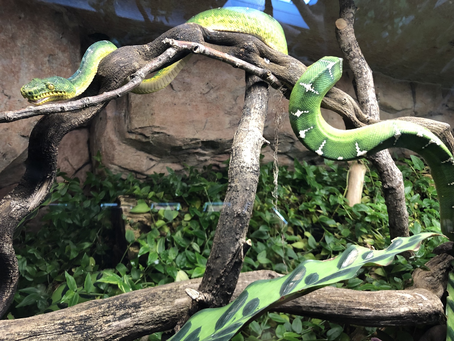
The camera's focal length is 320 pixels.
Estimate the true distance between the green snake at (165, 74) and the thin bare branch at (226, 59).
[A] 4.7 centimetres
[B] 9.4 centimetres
B
